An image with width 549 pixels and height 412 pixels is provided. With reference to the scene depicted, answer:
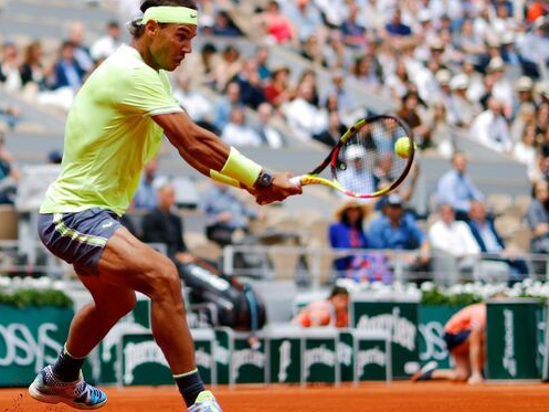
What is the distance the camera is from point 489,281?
19170mm

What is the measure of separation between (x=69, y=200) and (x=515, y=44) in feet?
75.6

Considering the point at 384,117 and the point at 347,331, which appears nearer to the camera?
the point at 384,117

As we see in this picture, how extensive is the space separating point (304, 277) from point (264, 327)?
110 inches

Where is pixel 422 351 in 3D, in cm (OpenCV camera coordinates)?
(179, 176, 1827)

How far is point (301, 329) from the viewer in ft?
53.9

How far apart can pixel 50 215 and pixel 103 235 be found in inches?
16.5

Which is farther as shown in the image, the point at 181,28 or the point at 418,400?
the point at 418,400

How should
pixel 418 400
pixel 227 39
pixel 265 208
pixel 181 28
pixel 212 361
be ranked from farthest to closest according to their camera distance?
pixel 227 39 → pixel 265 208 → pixel 212 361 → pixel 418 400 → pixel 181 28

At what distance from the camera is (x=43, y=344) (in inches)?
636

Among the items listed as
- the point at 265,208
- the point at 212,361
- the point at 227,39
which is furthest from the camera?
the point at 227,39

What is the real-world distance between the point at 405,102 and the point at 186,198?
4957 mm

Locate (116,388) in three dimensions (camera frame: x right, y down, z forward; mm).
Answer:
(-1640, 1892, 15740)

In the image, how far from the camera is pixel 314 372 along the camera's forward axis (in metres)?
16.6

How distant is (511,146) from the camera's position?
1018 inches

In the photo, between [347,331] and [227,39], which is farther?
[227,39]

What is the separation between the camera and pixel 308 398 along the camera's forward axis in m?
12.8

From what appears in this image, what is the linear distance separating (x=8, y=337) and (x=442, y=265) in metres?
5.96

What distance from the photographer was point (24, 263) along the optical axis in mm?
17208

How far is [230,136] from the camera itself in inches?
868

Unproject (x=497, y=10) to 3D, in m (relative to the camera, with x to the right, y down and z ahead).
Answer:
(4.74, -4.15, 32.12)

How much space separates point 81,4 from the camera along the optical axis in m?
26.3

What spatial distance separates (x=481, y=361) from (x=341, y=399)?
4.54m
